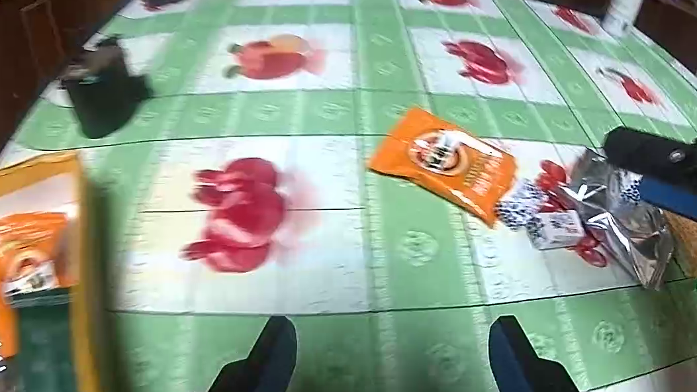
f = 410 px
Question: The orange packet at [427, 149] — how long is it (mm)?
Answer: 89

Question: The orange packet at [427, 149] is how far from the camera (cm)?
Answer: 27.2

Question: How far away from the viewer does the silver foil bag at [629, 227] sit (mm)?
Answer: 238

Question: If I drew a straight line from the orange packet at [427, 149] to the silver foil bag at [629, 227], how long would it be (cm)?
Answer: 14.8

